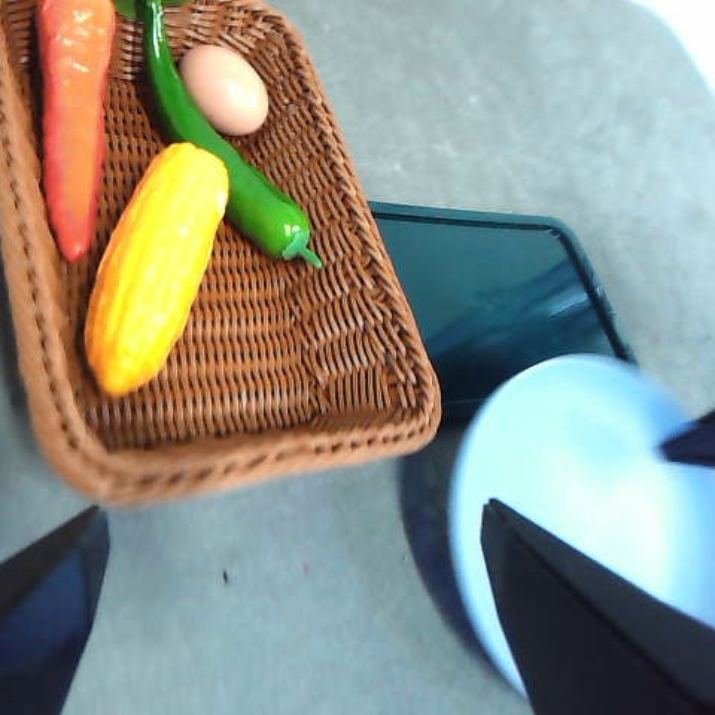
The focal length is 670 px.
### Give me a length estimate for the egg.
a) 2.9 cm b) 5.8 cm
b

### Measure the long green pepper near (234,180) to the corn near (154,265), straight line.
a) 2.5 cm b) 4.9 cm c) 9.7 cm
c

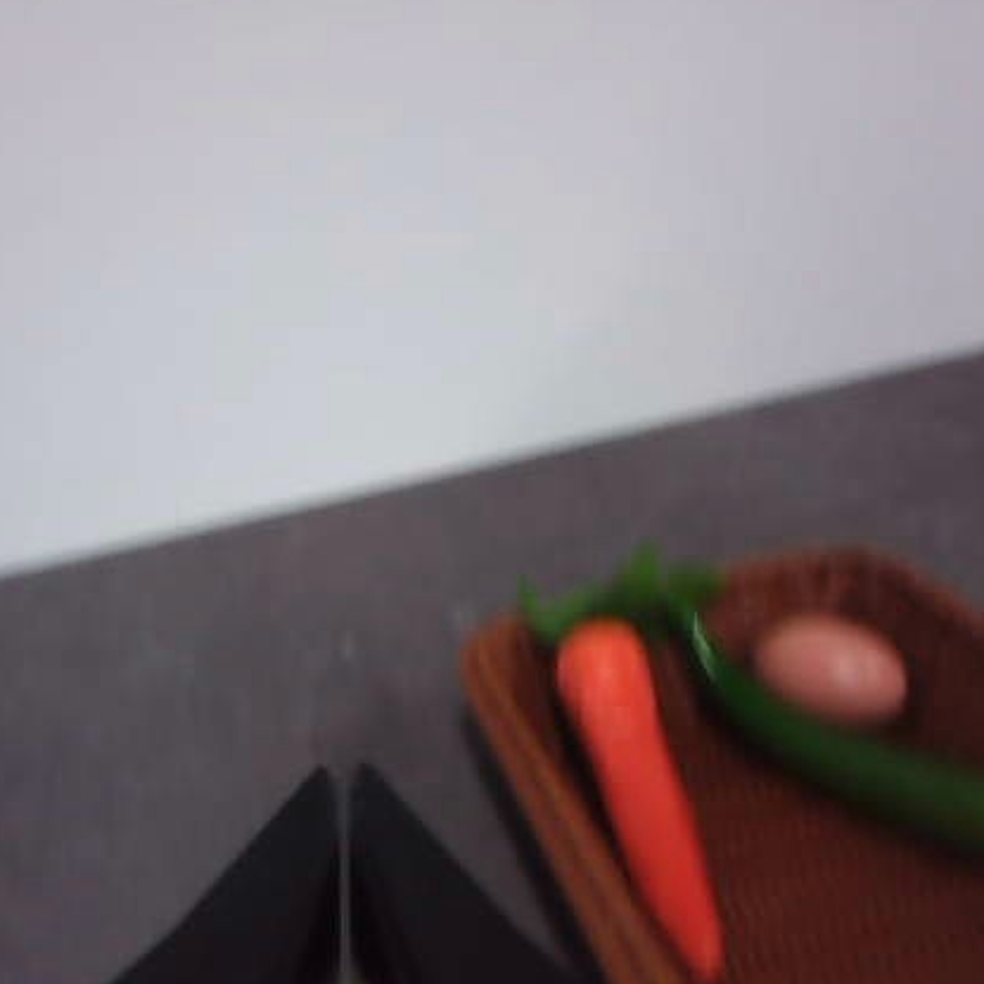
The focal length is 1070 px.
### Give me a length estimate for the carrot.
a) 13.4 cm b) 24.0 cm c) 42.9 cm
a

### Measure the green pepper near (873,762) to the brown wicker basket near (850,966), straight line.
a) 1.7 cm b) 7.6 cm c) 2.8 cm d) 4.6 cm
b

